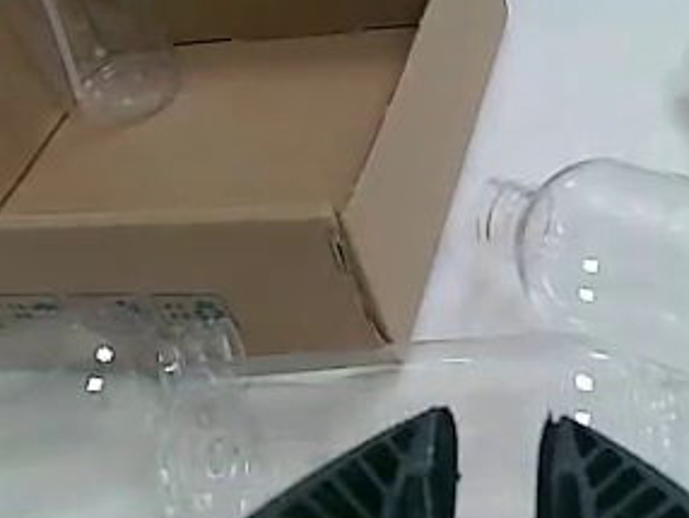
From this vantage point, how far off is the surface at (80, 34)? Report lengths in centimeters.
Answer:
40.1
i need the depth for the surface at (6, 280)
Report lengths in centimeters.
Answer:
29.6
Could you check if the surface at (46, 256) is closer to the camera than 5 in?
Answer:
nope
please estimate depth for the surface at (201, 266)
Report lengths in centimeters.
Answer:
27.0
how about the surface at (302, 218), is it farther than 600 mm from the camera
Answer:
nope
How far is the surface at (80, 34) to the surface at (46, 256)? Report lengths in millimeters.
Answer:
143
